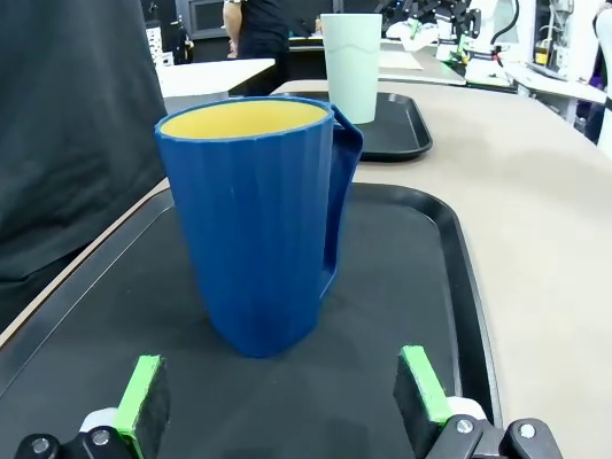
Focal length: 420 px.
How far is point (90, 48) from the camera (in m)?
0.354
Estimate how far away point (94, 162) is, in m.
0.398
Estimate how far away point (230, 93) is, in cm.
102.6
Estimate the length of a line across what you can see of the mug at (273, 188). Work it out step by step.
Actual size ≈ 12.8 cm
Edges: (248, 98), (312, 328)
Apparent size = sqrt((312 - 248)^2 + (328 - 98)^2) = 239 px
